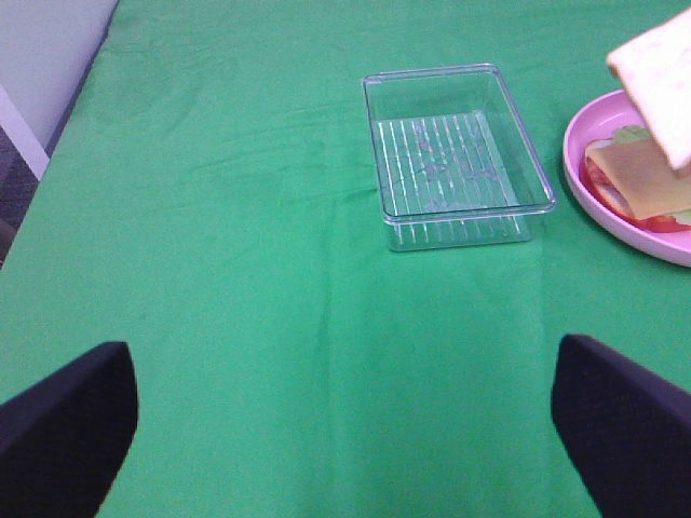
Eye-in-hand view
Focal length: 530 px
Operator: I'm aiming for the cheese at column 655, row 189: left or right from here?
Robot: right
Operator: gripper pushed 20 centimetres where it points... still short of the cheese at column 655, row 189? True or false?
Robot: true
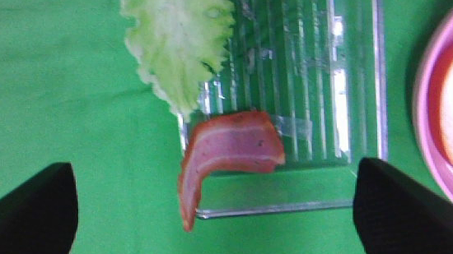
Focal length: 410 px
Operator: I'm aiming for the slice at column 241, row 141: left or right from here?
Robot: right
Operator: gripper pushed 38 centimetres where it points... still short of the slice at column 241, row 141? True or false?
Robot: false
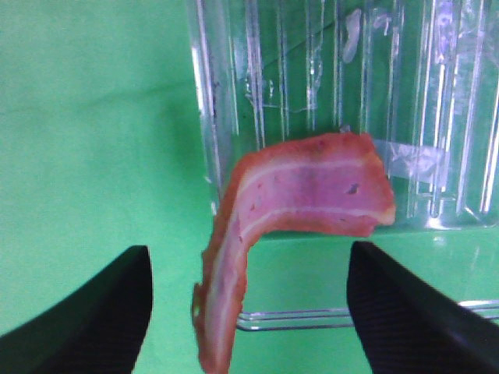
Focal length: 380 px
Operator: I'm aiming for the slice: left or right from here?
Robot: right
